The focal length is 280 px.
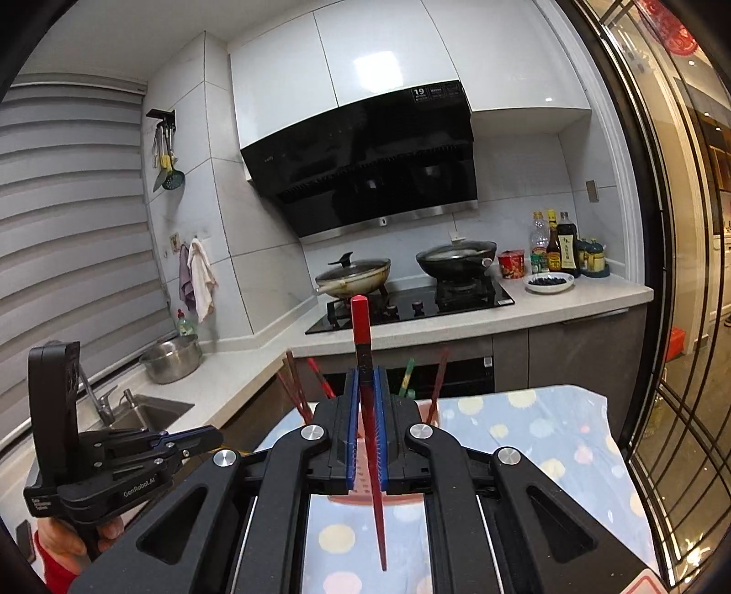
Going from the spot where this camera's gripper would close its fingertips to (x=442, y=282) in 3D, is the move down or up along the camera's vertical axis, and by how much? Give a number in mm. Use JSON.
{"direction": "up", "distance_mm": 135}

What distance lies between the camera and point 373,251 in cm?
138.5

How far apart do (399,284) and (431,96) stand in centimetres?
87.9

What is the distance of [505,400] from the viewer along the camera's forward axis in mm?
498

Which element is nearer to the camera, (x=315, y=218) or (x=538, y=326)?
(x=538, y=326)

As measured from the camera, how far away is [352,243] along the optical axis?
55.03 inches

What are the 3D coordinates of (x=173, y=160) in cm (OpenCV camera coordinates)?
(-78.7, -59.7, 83.9)

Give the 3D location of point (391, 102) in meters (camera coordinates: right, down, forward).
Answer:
(0.084, -0.710, 0.795)

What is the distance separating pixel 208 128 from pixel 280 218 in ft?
1.906

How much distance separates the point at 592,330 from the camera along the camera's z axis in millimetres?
695

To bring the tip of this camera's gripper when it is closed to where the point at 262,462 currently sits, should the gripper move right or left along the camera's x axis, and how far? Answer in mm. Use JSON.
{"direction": "left", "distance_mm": 31}

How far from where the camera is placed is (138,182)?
892 millimetres

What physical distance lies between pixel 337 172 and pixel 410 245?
50.7 centimetres

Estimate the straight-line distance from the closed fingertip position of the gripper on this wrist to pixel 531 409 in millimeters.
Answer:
475

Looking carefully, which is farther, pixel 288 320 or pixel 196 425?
pixel 288 320

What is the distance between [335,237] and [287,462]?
1382mm

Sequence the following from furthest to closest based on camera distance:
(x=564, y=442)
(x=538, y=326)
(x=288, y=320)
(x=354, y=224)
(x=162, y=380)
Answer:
(x=354, y=224) → (x=288, y=320) → (x=162, y=380) → (x=538, y=326) → (x=564, y=442)

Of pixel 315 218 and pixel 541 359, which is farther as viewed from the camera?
pixel 315 218

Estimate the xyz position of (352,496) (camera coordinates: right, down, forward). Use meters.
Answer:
(-0.023, 0.283, 0.355)

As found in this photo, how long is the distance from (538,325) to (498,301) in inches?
6.85

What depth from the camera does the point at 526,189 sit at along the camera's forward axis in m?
1.116

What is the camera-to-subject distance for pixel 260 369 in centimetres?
80.7

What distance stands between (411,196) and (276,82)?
79.0 cm

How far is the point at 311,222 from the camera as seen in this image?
4.298 ft

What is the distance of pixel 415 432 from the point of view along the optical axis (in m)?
0.075

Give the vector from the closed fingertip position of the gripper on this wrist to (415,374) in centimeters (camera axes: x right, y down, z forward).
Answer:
(15.4, 18.0, 76.3)

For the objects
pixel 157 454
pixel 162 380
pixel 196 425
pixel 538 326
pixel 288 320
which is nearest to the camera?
pixel 157 454
